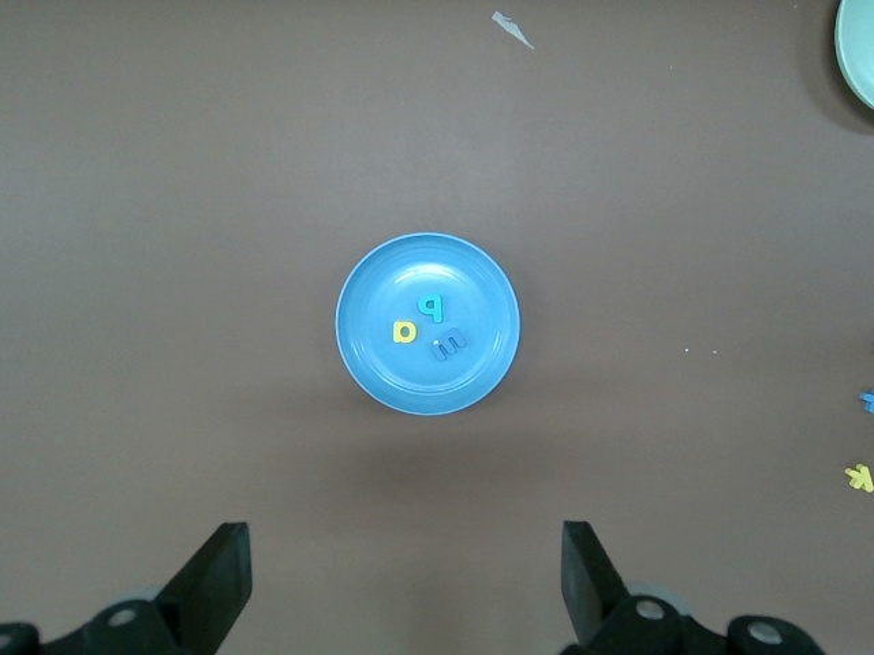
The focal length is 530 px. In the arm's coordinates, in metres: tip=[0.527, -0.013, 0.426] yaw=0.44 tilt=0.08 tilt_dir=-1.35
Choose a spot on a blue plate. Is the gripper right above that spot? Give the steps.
Blue plate: pixel (426, 307)
Spot straight below the gripper: (438, 326)
Error right in the image ≈ -0.013 m
Error up in the image ≈ 0.022 m
Image right, in the arm's axes = (cos(yaw), sin(yaw)) = (cos(0.44), sin(0.44)) = (0.905, 0.426)
Image up, in the arm's axes = (-sin(yaw), cos(yaw)) = (-0.426, 0.905)
Move = error right × image right + error up × image up = -0.013 × (0.905, 0.426) + 0.022 × (-0.426, 0.905) = (-0.021, 0.014) m
Target = tip + move = (0.527, -0.013) + (-0.021, 0.014) = (0.506, 0.001) m
Length of the move = √((-0.021)² + 0.014²) = 0.025 m
Lined up (within 0.02 m)? 0.025 ≥ 0.02, so no
